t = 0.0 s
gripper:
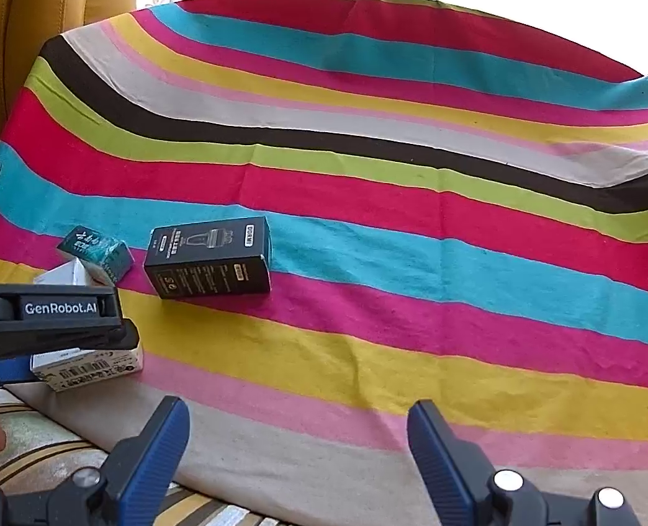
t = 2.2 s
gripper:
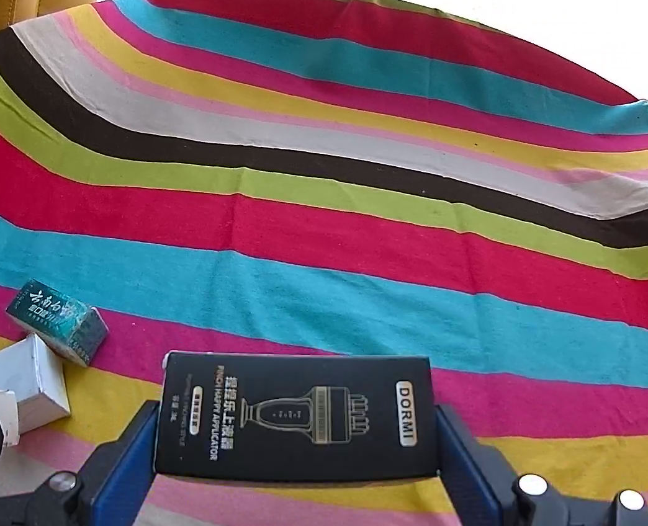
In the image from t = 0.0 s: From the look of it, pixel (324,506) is 6.7 inches from the camera.
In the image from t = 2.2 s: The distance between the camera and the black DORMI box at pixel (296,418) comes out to 3.8 inches.
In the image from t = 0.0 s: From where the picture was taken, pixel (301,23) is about 20.1 inches away.
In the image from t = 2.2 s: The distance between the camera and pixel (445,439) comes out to 3.7 inches.
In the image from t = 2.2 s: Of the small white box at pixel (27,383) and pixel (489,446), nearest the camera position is pixel (489,446).
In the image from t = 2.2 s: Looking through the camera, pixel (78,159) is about 12.5 inches away.
